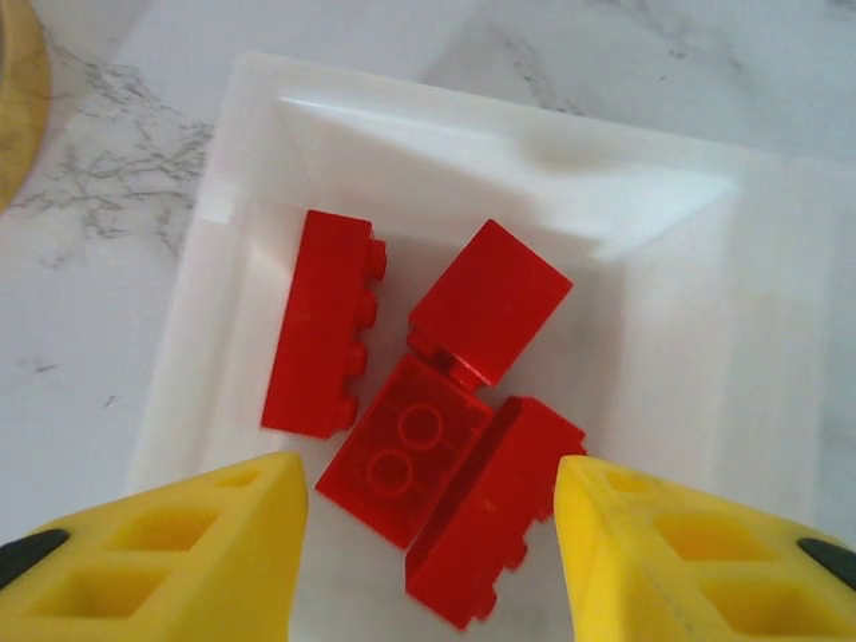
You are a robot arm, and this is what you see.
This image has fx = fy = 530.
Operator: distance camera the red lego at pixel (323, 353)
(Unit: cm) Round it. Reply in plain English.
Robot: Looks like 15 cm.
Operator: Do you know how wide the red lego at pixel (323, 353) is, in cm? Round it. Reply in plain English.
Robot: Something like 2 cm.
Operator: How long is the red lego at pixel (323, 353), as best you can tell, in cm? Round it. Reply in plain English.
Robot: About 6 cm.
